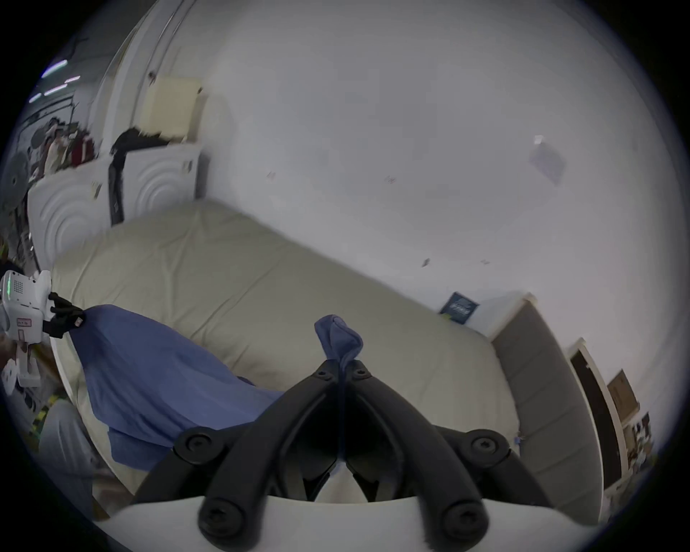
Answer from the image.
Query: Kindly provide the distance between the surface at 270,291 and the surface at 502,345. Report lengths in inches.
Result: Roughly 43.3 inches
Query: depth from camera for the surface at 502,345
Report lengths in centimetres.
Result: Roughly 79.2 centimetres
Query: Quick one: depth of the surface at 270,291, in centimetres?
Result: Roughly 68.3 centimetres
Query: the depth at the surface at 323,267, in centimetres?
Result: Roughly 93.6 centimetres
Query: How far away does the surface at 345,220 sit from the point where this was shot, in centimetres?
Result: Roughly 101.8 centimetres
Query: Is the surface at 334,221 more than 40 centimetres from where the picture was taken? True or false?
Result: True
